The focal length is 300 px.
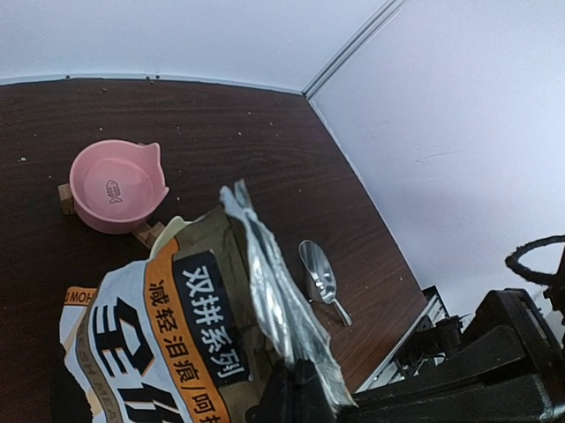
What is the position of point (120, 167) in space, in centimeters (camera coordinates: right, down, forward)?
(-23.7, -7.3, 36.7)

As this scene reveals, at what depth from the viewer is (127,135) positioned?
42.8cm

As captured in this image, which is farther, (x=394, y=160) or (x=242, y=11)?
(x=394, y=160)

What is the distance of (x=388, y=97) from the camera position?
2.432 ft

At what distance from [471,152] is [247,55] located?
596mm

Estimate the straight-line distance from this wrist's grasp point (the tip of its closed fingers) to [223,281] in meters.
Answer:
0.042

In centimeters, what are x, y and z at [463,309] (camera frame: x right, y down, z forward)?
(48.1, 24.8, 70.0)

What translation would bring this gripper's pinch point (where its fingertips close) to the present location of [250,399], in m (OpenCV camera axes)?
(-0.017, 0.018, 0.009)

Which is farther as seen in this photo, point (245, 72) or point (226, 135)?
point (245, 72)

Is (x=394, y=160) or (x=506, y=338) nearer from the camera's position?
(x=506, y=338)

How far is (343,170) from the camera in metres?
0.772

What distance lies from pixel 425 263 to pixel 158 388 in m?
0.785

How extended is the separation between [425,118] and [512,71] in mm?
265

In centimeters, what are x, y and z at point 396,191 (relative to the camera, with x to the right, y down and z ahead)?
(29.6, -7.9, 78.5)

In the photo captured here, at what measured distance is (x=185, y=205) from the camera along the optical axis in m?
0.436

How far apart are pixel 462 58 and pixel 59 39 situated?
2.838ft

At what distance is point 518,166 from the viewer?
549mm

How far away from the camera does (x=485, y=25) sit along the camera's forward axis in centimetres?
51.4

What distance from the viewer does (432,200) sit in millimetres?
719

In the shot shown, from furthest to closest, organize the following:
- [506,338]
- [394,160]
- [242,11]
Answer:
[394,160]
[242,11]
[506,338]

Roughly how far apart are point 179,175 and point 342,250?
0.348 meters

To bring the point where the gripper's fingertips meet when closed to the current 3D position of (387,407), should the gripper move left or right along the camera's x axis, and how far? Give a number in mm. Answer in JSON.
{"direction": "right", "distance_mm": 35}

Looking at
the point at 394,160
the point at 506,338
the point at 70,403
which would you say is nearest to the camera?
the point at 506,338

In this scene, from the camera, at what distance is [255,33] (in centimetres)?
58.7

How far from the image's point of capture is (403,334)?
1.951 ft

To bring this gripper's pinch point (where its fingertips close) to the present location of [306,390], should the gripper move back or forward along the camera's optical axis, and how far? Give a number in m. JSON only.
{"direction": "back", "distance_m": 0.021}
